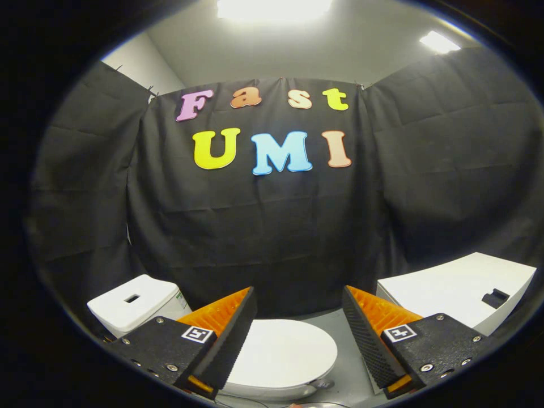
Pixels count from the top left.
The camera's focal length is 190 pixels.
Give me the range from the camera to pixel 279,105. Give it in centimetres.
about 121.1 centimetres

At what distance from the camera does pixel 389,237 appear, in centimetres?
about 103.6 centimetres

How long would a straight line from pixel 299,263 to pixel 369,279 be, in centimetres?
about 56.2 centimetres

Judging from the image, how far is pixel 389,237 from pixel 279,105, in centimetres?
about 134.3 centimetres

distance camera pixel 299,263
Give it in centimetres.
about 107.2 centimetres

Depth estimate for pixel 289,131, please. Give it in centimetres.
about 118.0 centimetres

Where along the depth axis is pixel 206,172, counting from the camera, in centimetres?
about 112.4 centimetres

How much distance separates the camera from pixel 369,279, in centimetres?
about 109.8 centimetres

